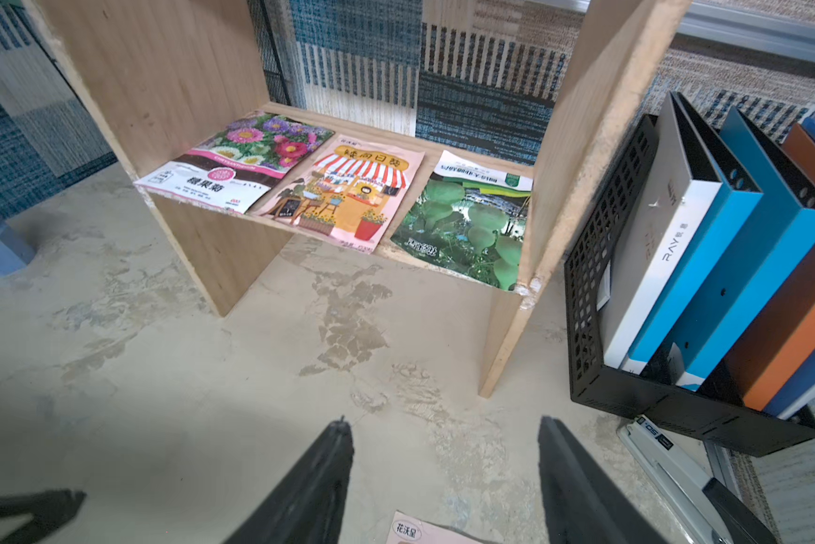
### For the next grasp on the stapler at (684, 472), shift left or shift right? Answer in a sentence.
To bring the tool in line with the stapler at (684, 472), nudge it right.

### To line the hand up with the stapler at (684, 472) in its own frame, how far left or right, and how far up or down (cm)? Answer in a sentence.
The alignment correction needed for the stapler at (684, 472) in the gripper frame is 27.2 centimetres to the right and 27.7 centimetres down.

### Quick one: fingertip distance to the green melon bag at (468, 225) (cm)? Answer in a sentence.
The straight-line distance between the gripper tips and the green melon bag at (468, 225) is 23.6 centimetres.

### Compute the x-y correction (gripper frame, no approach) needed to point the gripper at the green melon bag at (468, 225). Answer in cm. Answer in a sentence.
To center the green melon bag at (468, 225) on the tool axis, the gripper moves 2.0 centimetres to the right and 2.5 centimetres down.

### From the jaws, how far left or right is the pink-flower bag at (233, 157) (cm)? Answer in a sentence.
The lateral move that lines the hand up with the pink-flower bag at (233, 157) is 23.2 centimetres to the left.

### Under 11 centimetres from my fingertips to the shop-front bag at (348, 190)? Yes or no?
No

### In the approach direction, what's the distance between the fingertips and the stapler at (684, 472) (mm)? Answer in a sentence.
Measured along the approach axis, the fingertips are short of the stapler at (684, 472) by 162 millimetres.

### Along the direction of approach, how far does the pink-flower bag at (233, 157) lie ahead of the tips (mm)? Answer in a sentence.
For the fingertips to be even with the pink-flower bag at (233, 157), the arm must advance 287 millimetres.

